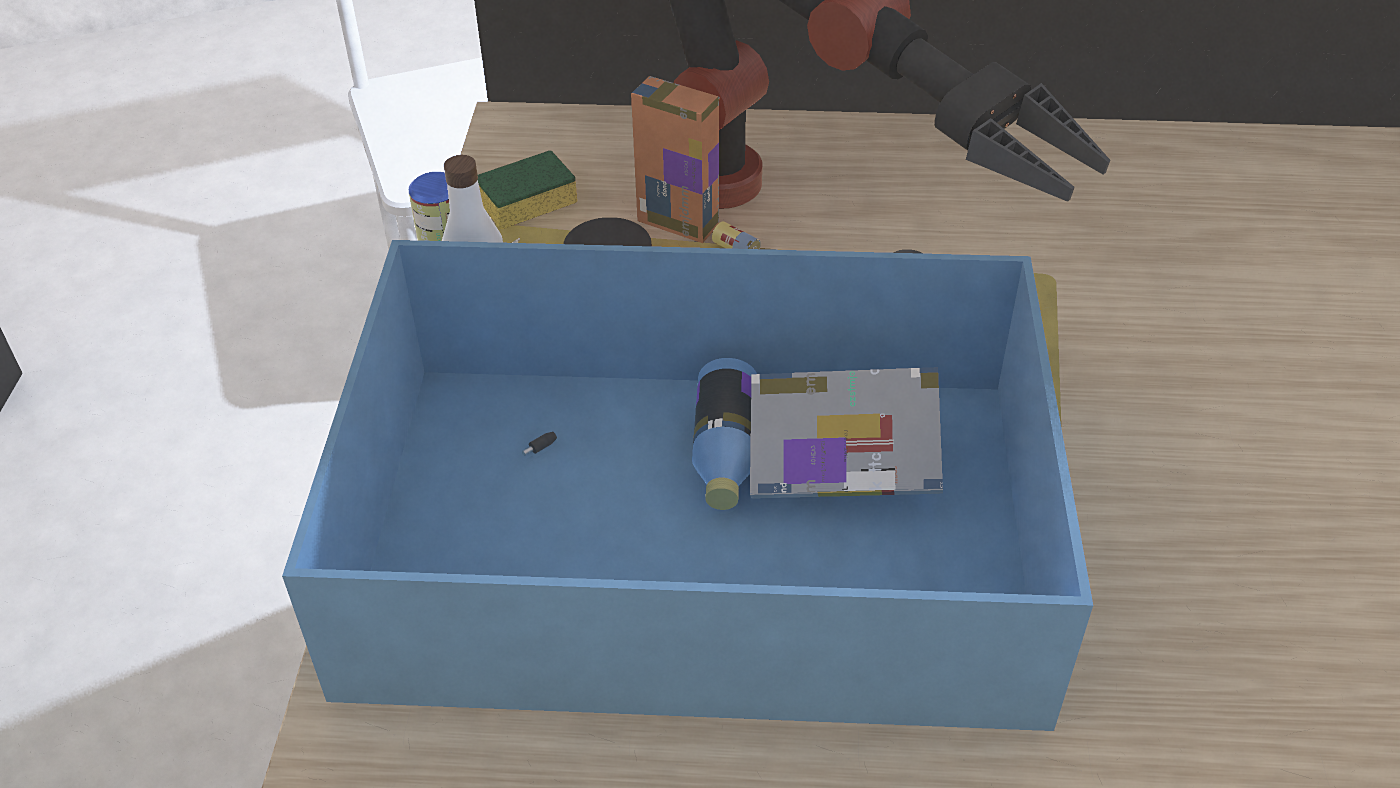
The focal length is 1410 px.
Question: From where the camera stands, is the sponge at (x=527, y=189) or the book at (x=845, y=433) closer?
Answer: book

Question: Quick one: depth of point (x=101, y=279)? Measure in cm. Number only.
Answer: 299

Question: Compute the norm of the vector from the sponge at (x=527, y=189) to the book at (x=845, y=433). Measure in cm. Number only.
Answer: 53

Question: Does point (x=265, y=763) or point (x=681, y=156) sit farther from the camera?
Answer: point (x=265, y=763)

